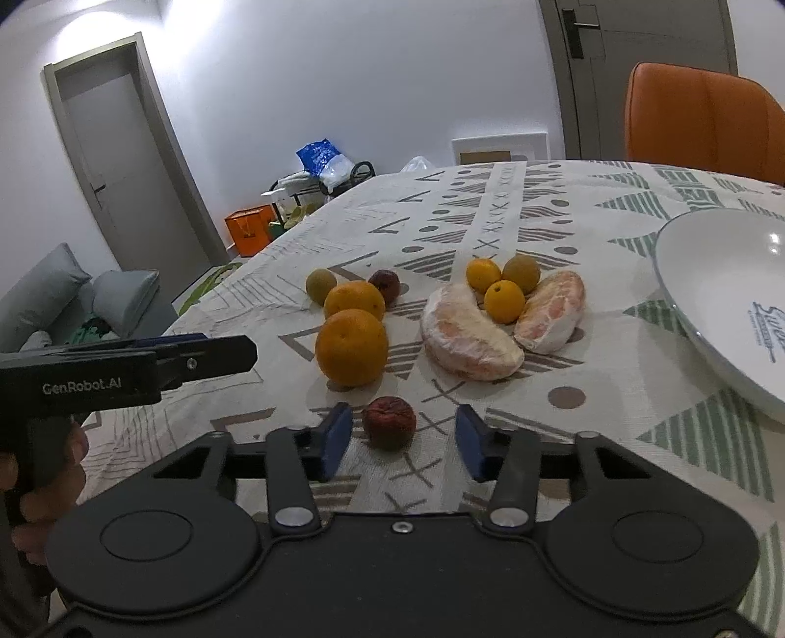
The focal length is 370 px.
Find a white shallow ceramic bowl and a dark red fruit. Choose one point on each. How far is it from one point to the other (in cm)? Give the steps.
White shallow ceramic bowl: at (712, 306), depth ≈ 16.5 cm
Dark red fruit: at (388, 419), depth ≈ 16.1 cm
Gap across the image ≈ 20.4 cm
Depth gap = 16.5 − 16.1 = 0.4 cm
Distance = √(gap across the image² + depth gap²) = √(20.4² + 0.4²) = 20.4 cm
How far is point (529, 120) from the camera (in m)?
1.386
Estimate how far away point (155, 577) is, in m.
0.034
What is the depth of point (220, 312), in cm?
32.5
